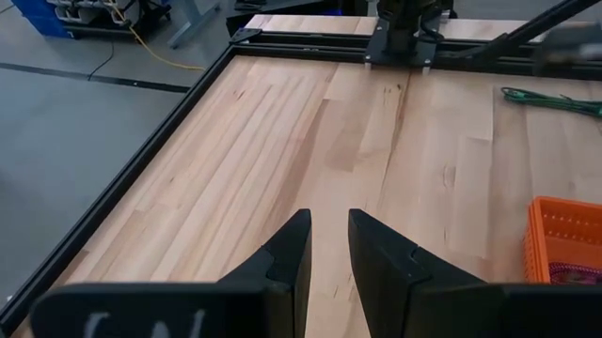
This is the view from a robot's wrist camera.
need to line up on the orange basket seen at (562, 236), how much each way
278 mm right and 126 mm down, then it's aligned.

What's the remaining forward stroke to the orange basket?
That'd be 196 mm.

